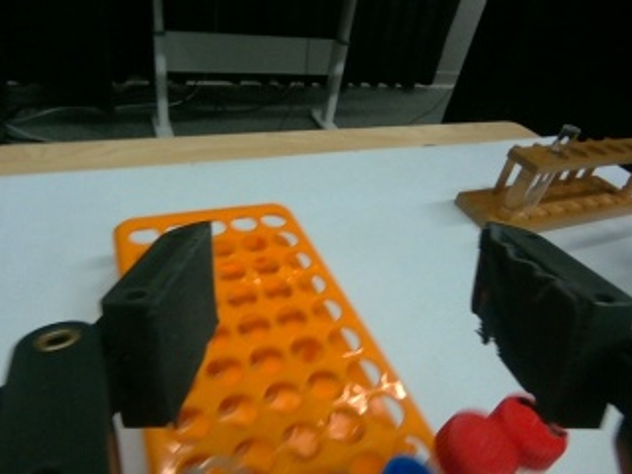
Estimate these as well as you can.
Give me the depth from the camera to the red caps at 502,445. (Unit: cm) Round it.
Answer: Somewhere near 12 cm.
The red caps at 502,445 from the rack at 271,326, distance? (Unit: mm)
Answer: They're about 138 mm apart.
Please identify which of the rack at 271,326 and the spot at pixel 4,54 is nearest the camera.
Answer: the rack at 271,326
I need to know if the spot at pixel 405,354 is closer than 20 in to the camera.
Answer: Yep.
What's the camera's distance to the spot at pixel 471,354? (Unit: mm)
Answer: Roughly 310 mm from the viewpoint.
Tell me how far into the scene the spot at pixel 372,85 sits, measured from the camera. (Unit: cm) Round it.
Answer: Close to 260 cm.
